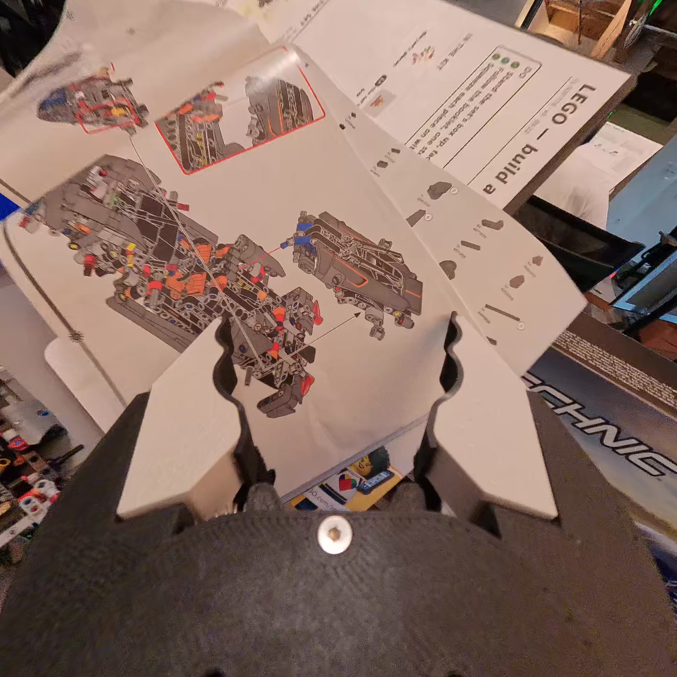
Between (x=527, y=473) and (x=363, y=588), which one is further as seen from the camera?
(x=527, y=473)

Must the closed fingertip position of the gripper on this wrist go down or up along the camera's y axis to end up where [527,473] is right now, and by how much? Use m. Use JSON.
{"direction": "down", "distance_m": 0.045}

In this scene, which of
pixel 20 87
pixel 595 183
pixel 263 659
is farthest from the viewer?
pixel 595 183

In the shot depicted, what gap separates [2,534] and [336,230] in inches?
12.43

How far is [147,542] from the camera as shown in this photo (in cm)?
5.2

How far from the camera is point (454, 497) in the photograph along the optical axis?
6.7 cm

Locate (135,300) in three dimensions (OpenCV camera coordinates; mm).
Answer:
(-112, -21, 156)

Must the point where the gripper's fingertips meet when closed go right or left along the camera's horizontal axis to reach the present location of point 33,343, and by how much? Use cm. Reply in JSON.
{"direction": "left", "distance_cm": 34.6}

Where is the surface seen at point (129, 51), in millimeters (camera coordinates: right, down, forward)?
(-144, -198, 196)

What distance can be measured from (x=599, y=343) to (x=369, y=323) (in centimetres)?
14.4

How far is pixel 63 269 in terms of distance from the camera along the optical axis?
0.15 m

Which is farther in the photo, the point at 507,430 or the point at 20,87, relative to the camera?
the point at 20,87

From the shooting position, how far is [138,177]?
156mm

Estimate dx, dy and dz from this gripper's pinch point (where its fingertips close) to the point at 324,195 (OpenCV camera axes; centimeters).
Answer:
(-0.9, -7.0, 1.6)

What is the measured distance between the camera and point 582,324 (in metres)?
0.18

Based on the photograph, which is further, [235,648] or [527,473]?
[527,473]

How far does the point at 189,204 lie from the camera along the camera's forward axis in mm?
161

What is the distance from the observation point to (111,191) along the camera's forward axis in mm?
154

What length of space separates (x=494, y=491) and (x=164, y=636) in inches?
2.41

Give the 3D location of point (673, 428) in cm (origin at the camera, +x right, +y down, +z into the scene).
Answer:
(17.6, 4.7, 14.9)

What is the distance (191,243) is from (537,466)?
0.593ft

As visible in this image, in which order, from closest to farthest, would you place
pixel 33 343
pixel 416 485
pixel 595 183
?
1. pixel 416 485
2. pixel 33 343
3. pixel 595 183

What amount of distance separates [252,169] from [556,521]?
19.7 cm

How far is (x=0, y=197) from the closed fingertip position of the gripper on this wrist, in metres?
0.46

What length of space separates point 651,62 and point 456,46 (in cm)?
798.4

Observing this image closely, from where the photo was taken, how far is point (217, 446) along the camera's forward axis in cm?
6.8

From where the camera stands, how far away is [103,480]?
6.1cm
